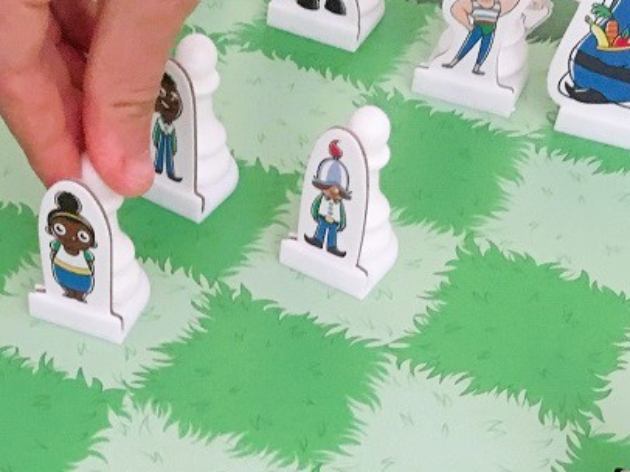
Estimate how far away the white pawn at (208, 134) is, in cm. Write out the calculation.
Edges: (193, 32), (219, 205)
True size ≈ 4.6 cm
Size in pixels = √((219 − 193)² + (205 − 32)²) = 175 px
Focal length ≈ 1920 px
Distance = focal length × true size ÷ size in pixels = 1920 × 4.6 ÷ 175 = 50.5 cm
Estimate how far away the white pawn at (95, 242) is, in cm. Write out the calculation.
Edges: (89, 162), (89, 336)
True size ≈ 4.3 cm
Size in pixels = 336 − 162 = 174 px
Distance = focal length × true size ÷ size in pixels = 1920 × 4.3 ÷ 174 = 47.4 cm
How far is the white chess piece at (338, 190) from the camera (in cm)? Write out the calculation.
Edges: (380, 108), (323, 283)
True size ≈ 4.7 cm
Size in pixels = √((380 − 323)² + (283 − 108)²) = 184 px
Distance = focal length × true size ÷ size in pixels = 1920 × 4.7 ÷ 184 = 49.0 cm
